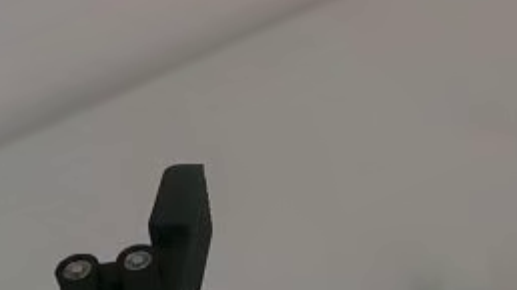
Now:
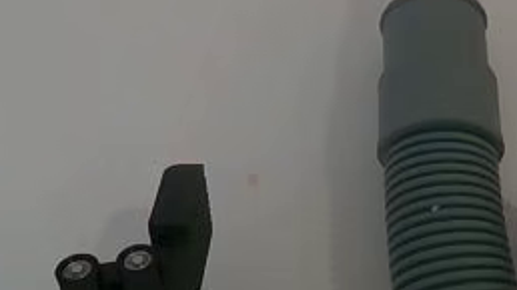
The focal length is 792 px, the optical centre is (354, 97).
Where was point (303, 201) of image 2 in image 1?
out of view
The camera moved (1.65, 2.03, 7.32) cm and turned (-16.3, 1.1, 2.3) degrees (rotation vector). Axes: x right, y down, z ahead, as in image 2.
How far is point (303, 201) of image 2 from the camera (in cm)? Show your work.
Match in image 1: out of view, so can't triangulate
Depth: about 18.7 cm
